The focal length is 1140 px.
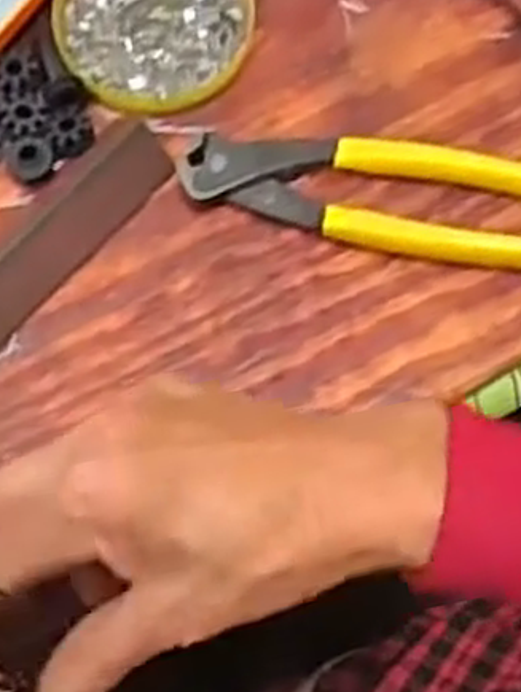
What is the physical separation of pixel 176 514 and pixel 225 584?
2.8 cm

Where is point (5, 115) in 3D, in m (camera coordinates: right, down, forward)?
(-0.106, -0.095, 0.480)

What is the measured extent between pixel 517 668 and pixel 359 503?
0.823 feet

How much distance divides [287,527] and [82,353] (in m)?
0.16

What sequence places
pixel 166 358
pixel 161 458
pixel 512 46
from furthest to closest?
1. pixel 512 46
2. pixel 166 358
3. pixel 161 458

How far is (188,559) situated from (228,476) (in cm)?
2.7

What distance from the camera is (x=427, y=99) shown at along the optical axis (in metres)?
0.50

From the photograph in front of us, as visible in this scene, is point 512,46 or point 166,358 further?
point 512,46

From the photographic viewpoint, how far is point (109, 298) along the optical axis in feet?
1.53

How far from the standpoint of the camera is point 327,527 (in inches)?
12.81

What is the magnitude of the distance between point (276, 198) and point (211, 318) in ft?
0.19

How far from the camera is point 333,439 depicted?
0.33 metres

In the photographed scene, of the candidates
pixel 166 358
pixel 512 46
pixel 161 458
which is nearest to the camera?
pixel 161 458

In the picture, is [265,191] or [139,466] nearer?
[139,466]

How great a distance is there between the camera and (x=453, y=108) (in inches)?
19.51

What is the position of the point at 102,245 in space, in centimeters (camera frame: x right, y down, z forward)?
(-6.5, -4.1, 47.3)

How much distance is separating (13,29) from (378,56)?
15.6cm

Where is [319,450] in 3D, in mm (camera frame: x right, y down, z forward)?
(17, 30, 327)

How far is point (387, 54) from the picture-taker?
0.51 meters

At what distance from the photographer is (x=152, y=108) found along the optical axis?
0.49 meters

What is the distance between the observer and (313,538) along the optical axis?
0.33 metres

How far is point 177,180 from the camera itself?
0.47 m

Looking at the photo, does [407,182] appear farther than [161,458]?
Yes
